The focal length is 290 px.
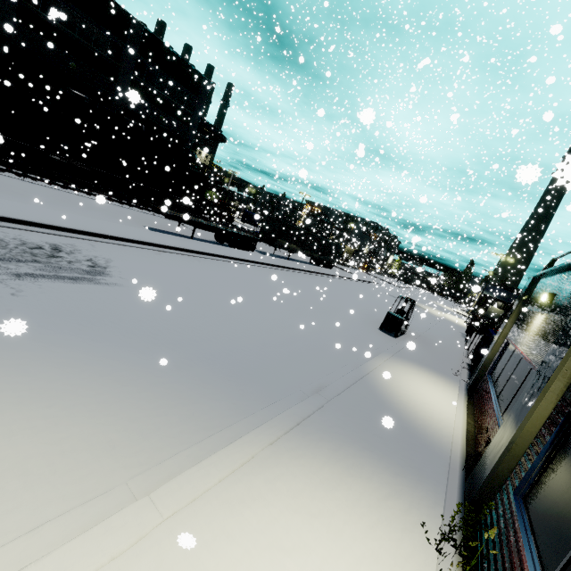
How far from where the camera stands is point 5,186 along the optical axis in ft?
48.9

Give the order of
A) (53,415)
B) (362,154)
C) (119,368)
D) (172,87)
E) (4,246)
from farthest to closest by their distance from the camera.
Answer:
1. (172,87)
2. (4,246)
3. (362,154)
4. (119,368)
5. (53,415)

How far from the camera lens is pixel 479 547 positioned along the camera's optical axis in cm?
429

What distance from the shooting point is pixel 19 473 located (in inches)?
122

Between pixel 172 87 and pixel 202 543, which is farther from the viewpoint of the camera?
pixel 172 87

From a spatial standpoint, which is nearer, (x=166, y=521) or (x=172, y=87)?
(x=166, y=521)

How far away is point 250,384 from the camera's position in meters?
6.29

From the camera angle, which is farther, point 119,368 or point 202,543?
point 119,368

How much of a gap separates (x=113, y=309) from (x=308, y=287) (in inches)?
575

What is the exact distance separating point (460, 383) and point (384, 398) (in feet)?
22.0

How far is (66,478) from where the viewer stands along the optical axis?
3.21 m

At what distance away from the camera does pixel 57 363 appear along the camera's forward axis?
4766 mm

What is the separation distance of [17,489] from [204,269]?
38.3ft

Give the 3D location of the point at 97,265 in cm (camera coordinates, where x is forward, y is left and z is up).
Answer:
(947, 623, 67)

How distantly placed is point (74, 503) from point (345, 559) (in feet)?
9.97

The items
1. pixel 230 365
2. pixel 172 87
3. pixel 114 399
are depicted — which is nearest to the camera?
pixel 114 399

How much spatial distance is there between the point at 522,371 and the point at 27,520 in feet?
32.0

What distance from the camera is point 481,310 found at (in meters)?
10.3

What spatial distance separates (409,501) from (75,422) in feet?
16.6

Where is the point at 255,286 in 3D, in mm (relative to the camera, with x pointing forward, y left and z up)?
(14859, 1556, -70)

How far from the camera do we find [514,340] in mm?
9422

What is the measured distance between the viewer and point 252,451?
4172mm

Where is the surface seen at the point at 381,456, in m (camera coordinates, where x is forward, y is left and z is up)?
(5.27, -1.77, -3.15)
